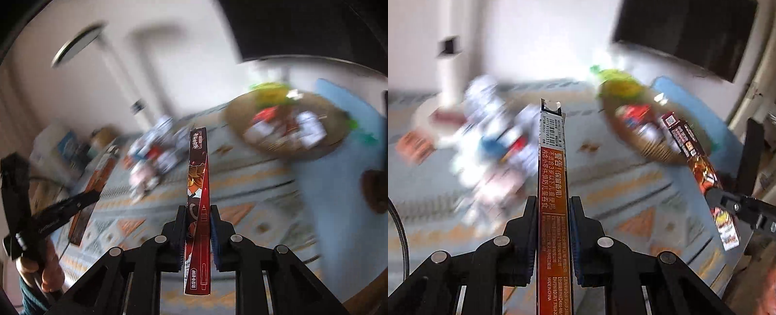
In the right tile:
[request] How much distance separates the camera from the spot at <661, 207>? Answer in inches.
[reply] 12.1 inches
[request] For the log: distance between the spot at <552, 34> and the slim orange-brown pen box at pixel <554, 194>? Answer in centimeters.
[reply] 42.8 centimeters
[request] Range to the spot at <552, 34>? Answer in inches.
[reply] 16.2 inches
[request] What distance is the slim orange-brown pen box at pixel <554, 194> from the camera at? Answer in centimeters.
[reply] 11.4 centimeters
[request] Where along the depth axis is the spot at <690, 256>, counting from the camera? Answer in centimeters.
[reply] 25.4 centimeters
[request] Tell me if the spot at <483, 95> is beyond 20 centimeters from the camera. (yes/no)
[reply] Yes
